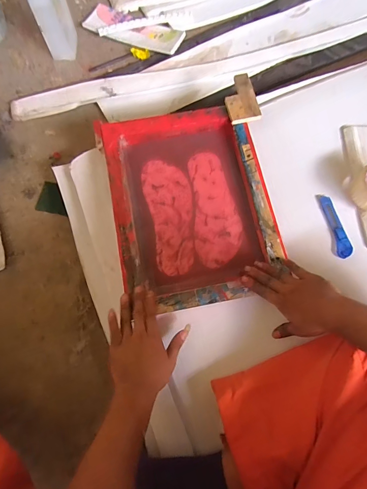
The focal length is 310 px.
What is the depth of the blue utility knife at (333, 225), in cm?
65.1
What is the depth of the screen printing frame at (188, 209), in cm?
63.3
